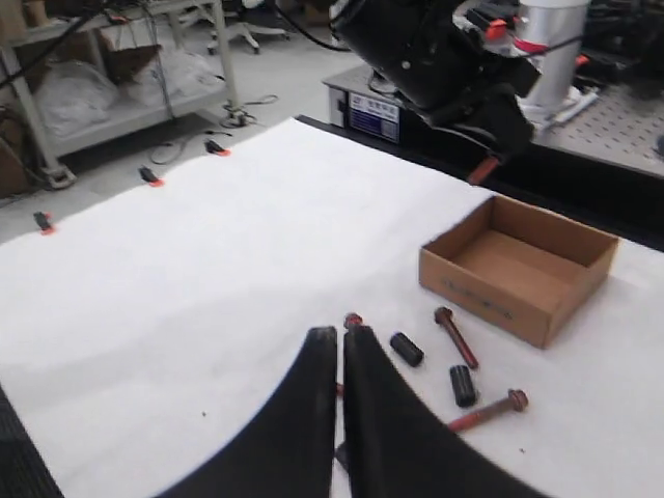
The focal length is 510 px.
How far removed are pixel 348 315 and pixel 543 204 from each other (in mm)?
331

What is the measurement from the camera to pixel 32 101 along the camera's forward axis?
7.124ft

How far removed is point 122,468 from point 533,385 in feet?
1.169

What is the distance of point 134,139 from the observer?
8.756 ft

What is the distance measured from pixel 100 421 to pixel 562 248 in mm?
502

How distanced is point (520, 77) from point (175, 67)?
103.24 inches

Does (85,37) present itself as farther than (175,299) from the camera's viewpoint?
Yes

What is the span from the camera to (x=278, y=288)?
57.9 cm

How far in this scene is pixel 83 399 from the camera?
47.9cm

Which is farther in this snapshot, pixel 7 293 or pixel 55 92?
pixel 55 92

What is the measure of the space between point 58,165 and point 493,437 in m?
2.336

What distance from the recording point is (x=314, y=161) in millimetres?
815

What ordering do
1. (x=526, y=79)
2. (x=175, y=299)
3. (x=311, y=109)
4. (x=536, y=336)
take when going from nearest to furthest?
(x=526, y=79), (x=536, y=336), (x=175, y=299), (x=311, y=109)

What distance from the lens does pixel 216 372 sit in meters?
0.491

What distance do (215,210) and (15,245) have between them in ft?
0.894

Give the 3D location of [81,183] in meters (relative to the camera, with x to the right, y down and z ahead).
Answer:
(-1.170, -0.196, 2.330)

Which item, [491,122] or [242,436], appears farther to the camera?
[491,122]

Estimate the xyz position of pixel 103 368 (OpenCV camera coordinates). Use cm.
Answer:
(-23.3, 14.3, 50.8)

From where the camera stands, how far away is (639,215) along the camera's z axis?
0.636 m

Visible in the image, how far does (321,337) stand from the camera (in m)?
0.107

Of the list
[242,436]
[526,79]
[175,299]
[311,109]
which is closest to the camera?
[242,436]

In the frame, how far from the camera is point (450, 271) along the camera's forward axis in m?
0.517

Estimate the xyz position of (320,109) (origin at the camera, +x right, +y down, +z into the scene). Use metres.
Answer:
(-0.095, -0.660, 2.858)
